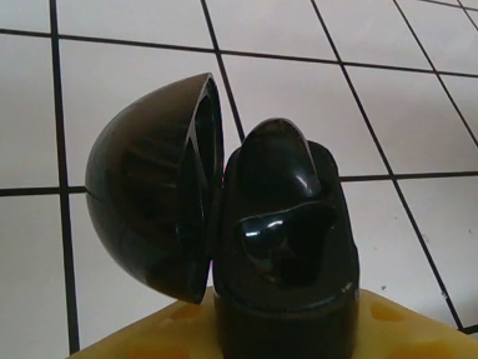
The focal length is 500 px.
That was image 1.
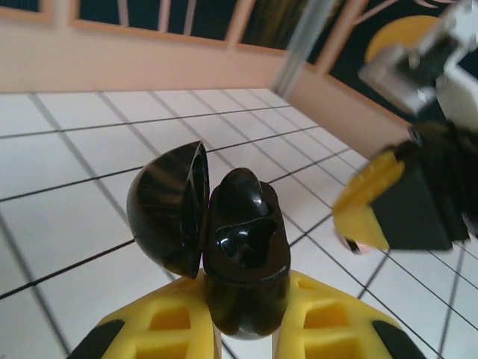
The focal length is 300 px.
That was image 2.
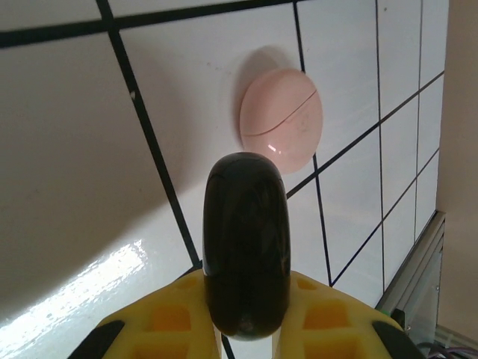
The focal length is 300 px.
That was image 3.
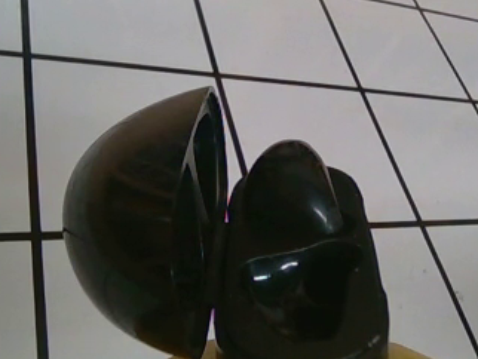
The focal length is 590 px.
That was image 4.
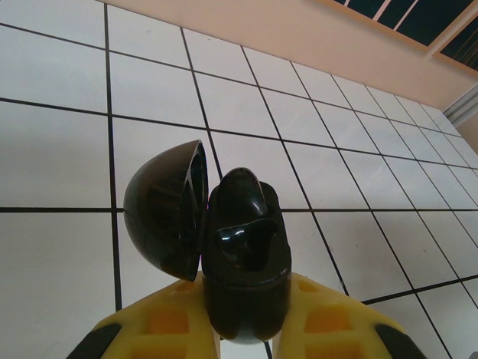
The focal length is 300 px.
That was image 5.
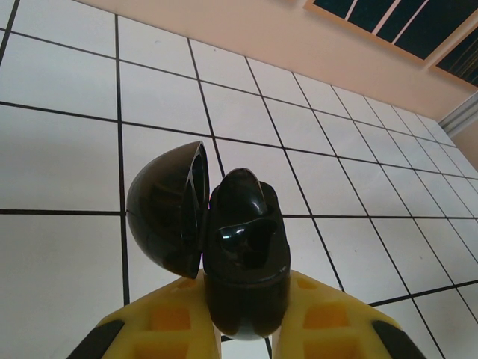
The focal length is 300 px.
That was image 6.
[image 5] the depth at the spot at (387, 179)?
around 441 mm
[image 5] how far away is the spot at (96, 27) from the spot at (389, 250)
around 423 mm
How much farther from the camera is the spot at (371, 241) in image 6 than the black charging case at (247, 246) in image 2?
280 mm
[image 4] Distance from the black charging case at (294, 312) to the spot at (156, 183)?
around 24 mm
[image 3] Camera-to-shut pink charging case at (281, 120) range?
around 127 mm
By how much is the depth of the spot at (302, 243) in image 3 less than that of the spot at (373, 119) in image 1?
149 mm
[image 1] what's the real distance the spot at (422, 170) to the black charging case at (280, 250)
around 285 mm
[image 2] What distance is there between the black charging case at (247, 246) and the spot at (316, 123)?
around 755 mm
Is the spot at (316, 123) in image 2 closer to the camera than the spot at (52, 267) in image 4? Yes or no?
no
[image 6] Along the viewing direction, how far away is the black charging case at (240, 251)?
around 70 mm
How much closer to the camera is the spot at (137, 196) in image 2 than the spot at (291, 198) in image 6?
264 mm
